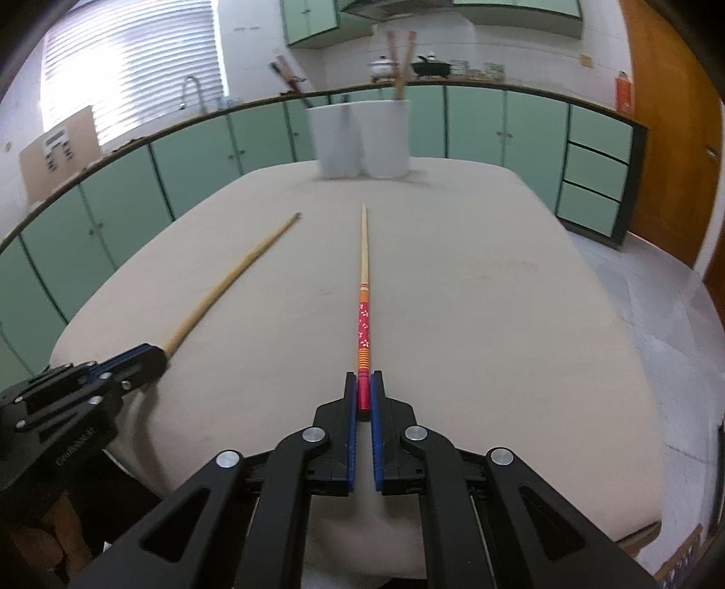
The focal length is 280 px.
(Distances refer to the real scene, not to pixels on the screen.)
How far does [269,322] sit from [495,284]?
0.155m

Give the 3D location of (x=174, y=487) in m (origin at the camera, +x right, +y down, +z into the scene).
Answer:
(-0.091, 0.087, 0.090)

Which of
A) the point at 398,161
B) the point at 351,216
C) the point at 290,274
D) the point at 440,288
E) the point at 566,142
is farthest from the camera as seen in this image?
the point at 566,142

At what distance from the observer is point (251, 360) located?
14.9cm

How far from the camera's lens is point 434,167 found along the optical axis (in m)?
0.421

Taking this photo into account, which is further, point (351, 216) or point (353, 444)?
point (351, 216)

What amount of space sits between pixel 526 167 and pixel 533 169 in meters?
0.045

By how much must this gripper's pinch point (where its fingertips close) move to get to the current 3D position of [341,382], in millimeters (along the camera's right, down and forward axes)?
(-11, 0, 4)

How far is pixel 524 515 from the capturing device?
0.044m

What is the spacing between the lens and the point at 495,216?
26.1cm

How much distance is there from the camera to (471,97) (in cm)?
114.9

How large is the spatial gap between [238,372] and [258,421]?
0.036m

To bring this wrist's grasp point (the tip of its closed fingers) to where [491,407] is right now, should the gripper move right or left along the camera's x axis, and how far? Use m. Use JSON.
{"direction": "right", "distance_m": 0.059}

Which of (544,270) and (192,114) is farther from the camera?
(192,114)

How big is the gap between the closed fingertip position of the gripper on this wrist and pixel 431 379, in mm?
32

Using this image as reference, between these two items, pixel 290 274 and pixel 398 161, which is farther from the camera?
pixel 398 161

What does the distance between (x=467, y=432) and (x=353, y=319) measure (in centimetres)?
9.2

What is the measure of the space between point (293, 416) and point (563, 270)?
0.224m

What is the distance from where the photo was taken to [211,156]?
1241 millimetres

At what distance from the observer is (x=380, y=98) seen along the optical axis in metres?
1.486

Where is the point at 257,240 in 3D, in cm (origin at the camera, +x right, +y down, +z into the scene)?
(-10.8, -7.0, 26.7)

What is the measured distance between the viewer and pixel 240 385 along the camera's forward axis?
136 mm

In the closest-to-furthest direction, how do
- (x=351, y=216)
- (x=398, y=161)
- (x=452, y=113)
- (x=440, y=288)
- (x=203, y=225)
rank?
1. (x=440, y=288)
2. (x=351, y=216)
3. (x=203, y=225)
4. (x=398, y=161)
5. (x=452, y=113)

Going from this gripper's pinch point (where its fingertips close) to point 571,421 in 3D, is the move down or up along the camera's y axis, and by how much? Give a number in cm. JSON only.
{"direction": "down", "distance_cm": 1.8}

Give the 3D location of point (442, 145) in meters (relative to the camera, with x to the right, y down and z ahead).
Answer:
(0.499, -1.015, 1.469)

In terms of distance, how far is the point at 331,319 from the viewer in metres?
0.168

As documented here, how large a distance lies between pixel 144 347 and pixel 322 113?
0.373 m
